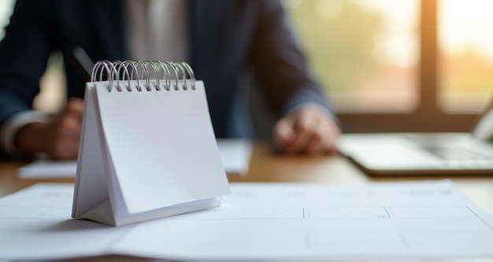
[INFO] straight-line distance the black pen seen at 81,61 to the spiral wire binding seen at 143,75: 21.1 centimeters.
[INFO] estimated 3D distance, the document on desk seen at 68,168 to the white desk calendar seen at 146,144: 35.3 centimeters.
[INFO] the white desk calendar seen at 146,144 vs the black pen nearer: The white desk calendar.
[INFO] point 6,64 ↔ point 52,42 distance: 12.4 centimeters.
